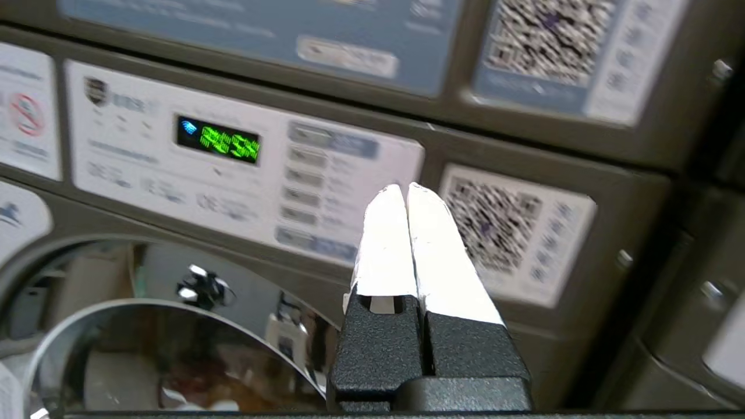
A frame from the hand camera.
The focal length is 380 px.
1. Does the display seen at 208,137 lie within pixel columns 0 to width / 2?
yes
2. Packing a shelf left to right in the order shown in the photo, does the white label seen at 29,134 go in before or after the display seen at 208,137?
before
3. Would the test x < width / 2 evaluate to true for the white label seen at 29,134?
yes
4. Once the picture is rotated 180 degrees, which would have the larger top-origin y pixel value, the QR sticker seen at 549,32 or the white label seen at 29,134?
the QR sticker
